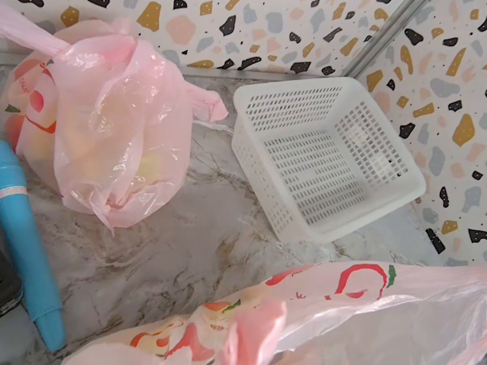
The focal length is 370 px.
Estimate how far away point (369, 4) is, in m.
0.80
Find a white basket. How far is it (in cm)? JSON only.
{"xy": [330, 168], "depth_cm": 74.4}
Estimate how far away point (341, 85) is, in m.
0.74
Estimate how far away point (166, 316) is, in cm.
46.5
